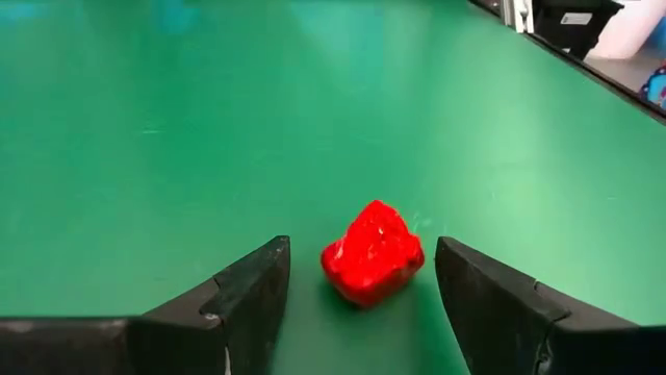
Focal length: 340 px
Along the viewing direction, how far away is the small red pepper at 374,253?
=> approx. 10.1 centimeters
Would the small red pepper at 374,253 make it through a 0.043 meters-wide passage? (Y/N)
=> Y
